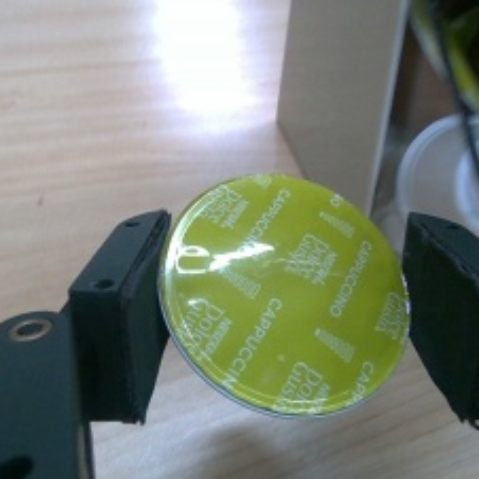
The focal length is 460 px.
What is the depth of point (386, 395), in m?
0.175
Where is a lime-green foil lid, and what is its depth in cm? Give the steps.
Location: (285, 295)
Endpoints: (191, 204), (376, 388)
Size in pixels = √((376 − 191)² + (388 − 204)²) = 261 px
Real size ≈ 5.1 cm
Depth = focal length × real size / size in pixels = 460 × 5.1 / 261 = 9.0 cm
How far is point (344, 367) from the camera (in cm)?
8.5
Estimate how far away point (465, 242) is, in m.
0.088
